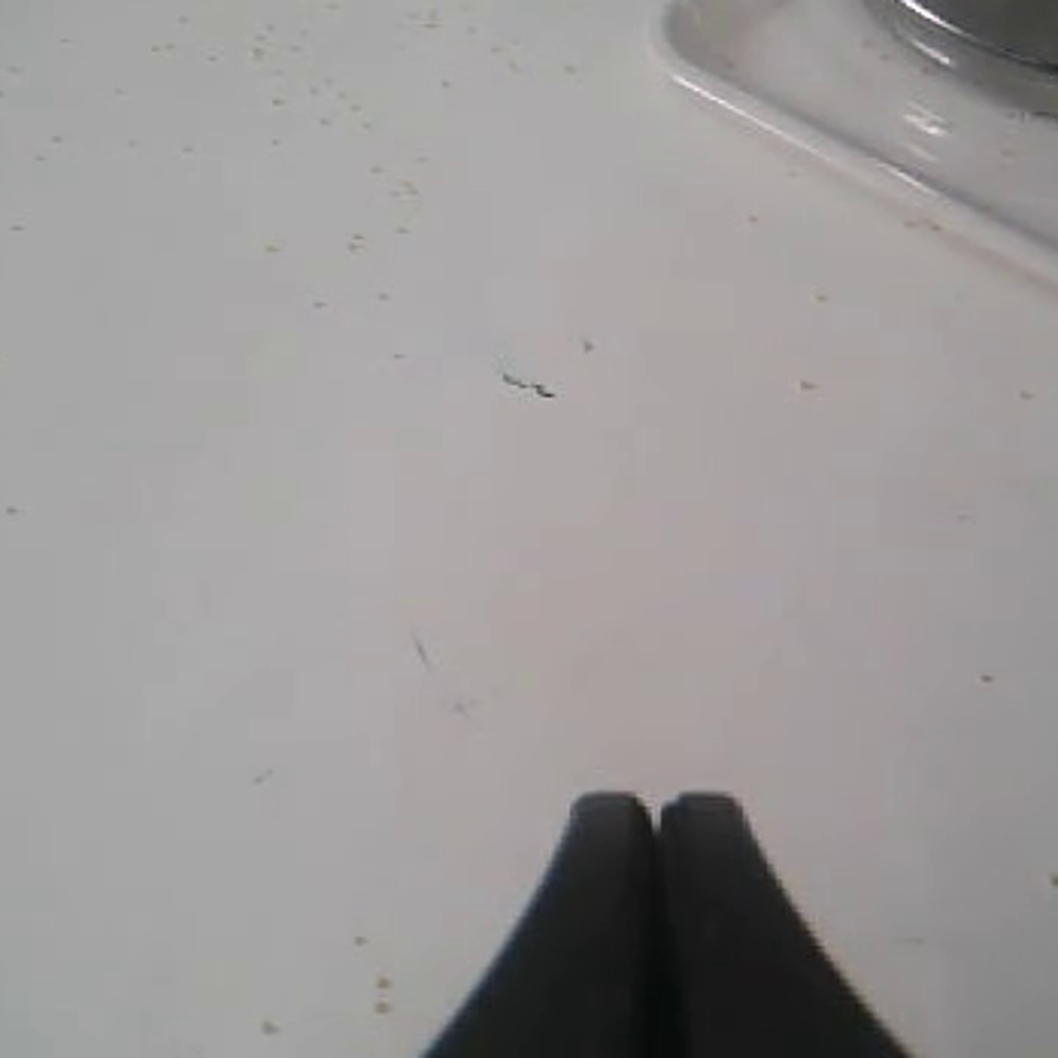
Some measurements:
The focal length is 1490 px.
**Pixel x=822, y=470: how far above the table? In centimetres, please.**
It's 0.0 cm up.

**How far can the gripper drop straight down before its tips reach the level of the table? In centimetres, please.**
The tips are 9.6 cm up.

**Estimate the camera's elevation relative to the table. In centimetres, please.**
It's 20.5 cm up.

